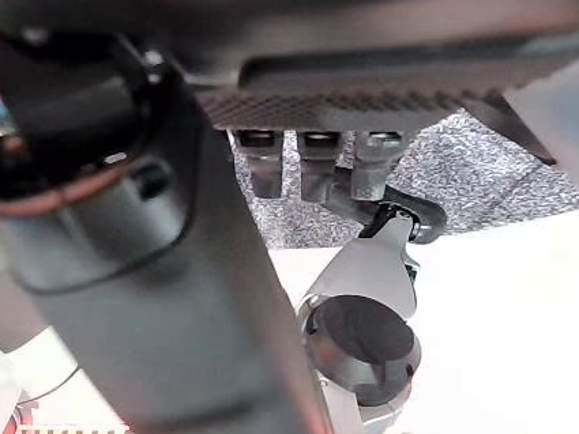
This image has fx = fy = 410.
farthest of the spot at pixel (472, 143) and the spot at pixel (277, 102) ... The spot at pixel (472, 143).
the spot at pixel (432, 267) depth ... 65 cm.
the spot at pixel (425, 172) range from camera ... 59 cm.
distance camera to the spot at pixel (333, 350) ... 28 cm.
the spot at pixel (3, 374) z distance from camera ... 37 cm.
